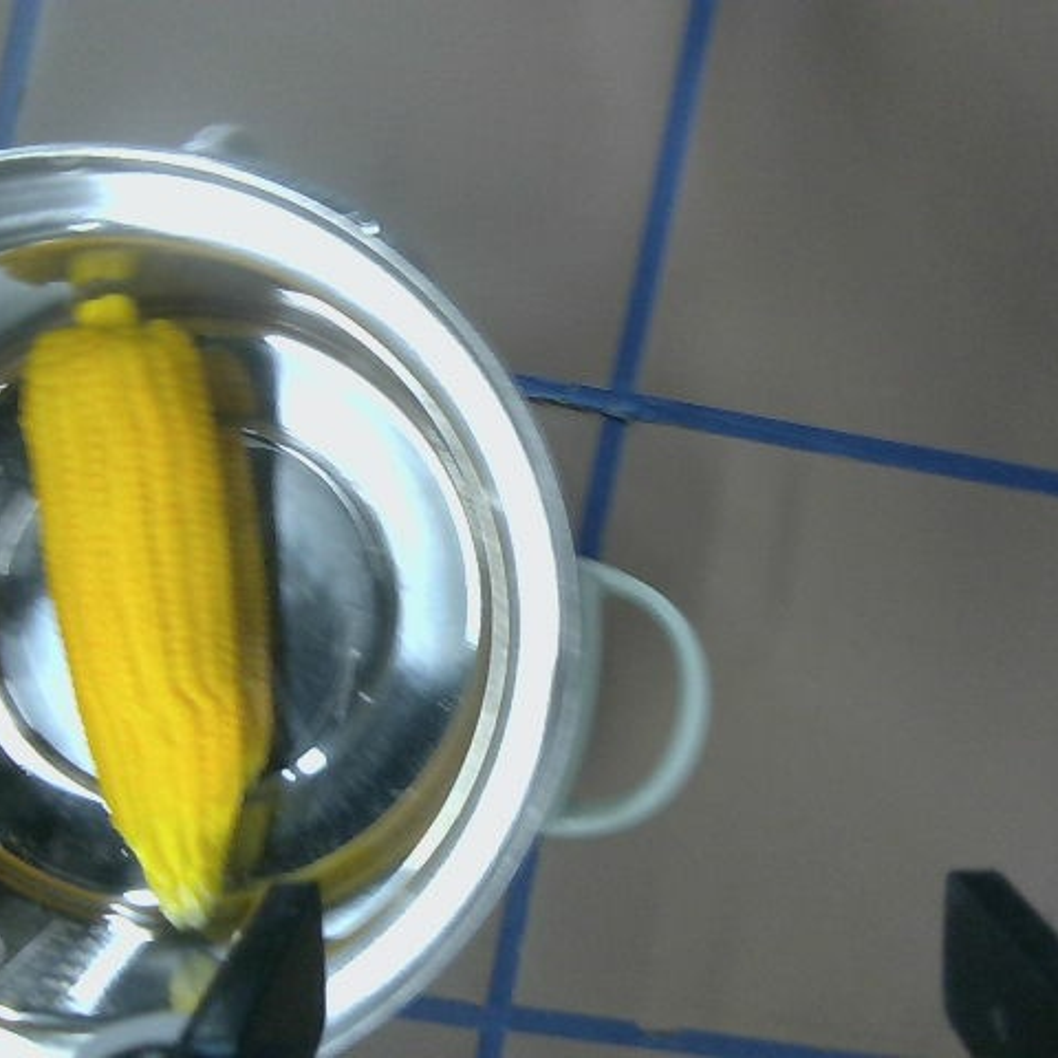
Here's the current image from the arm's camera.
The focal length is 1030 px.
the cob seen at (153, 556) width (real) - 5.5 centimetres
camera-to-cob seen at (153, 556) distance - 27.7 centimetres
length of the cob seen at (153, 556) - 17.2 centimetres
